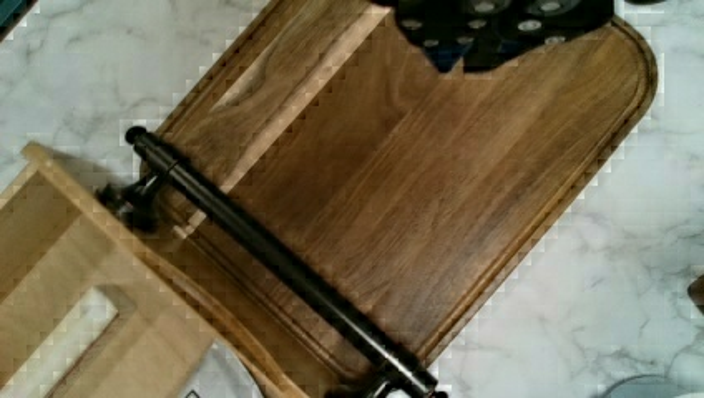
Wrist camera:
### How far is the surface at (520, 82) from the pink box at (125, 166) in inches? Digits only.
not in frame

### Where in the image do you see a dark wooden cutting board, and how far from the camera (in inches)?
(432, 191), 17.1in

